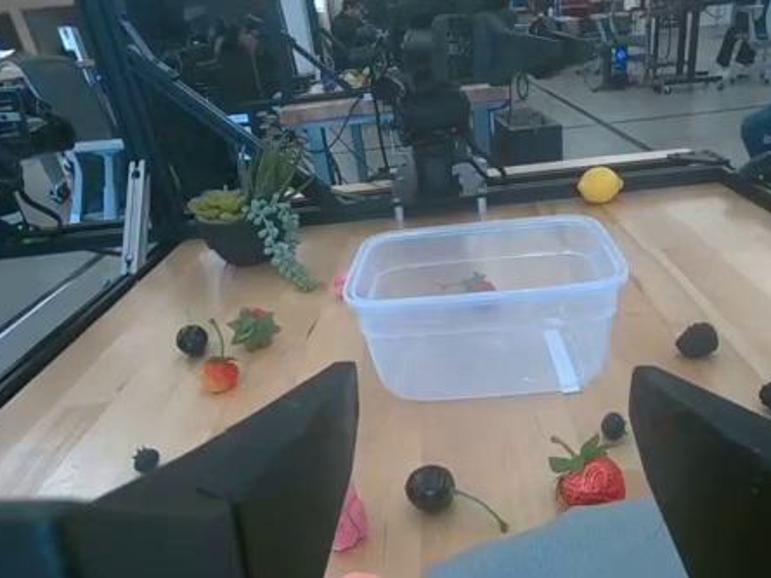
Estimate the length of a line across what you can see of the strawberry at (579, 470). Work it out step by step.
True span ≈ 3.2 cm
Edge pixels: (555, 472), (619, 467)
Span in pixels = √((619 − 555)² + (472 − 467)²) = 64 px
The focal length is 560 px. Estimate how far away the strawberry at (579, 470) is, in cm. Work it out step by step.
Depth = focal length × true span / span in pixels = 560 × 3.2 / 64 = 28.0 cm
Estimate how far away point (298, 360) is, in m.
0.434
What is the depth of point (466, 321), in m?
0.326
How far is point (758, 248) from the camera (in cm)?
53.5
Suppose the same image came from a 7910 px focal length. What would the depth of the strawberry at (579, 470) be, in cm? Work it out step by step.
Depth = focal length × true span / span in pixels = 7910 × 3.2 / 64 = 395.5 cm
